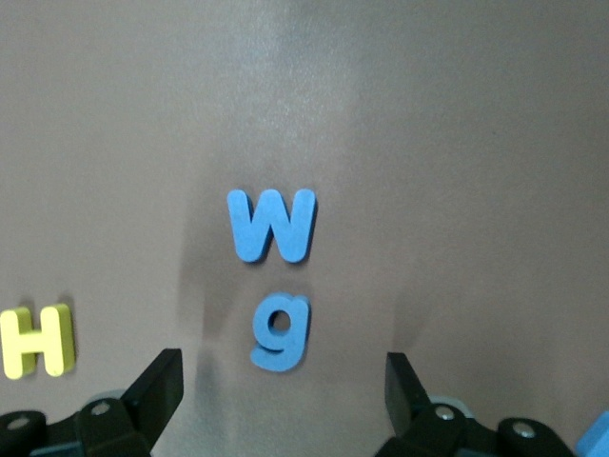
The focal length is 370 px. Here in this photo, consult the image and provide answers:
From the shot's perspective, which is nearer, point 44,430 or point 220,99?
point 44,430

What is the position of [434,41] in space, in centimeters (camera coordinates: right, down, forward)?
(5.5, -8.3, 15.8)

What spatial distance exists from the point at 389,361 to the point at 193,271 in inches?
3.66

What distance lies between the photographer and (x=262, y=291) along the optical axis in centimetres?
16.5

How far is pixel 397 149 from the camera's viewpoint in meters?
0.16

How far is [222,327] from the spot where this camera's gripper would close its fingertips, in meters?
0.03

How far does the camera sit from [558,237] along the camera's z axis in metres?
0.15

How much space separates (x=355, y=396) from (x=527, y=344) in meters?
0.08

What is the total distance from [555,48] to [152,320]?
21.2 centimetres

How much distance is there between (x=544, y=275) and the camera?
155 mm

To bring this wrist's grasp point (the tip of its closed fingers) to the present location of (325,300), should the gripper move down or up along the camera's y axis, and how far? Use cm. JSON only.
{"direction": "up", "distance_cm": 3.2}

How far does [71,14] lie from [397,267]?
0.19 meters

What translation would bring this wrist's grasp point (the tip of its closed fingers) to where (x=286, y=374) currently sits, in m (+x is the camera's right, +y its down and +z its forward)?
(0.001, 0.001, 0.000)

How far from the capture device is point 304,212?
0.16 meters

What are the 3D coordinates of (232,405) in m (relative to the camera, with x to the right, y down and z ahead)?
(-0.034, 0.078, 0.167)

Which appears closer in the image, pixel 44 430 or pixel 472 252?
pixel 44 430

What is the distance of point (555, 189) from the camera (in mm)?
154

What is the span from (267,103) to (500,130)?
0.331ft

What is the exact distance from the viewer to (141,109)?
0.555 feet

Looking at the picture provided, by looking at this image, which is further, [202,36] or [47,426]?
[202,36]

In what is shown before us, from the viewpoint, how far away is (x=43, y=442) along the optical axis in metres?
0.10

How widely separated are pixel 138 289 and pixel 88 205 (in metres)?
0.05

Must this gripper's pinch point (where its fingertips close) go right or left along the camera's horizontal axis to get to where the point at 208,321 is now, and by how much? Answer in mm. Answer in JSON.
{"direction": "left", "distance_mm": 34}

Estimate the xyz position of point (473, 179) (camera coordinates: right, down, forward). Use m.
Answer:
(0.071, -0.023, 0.157)

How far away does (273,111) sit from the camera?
164 mm
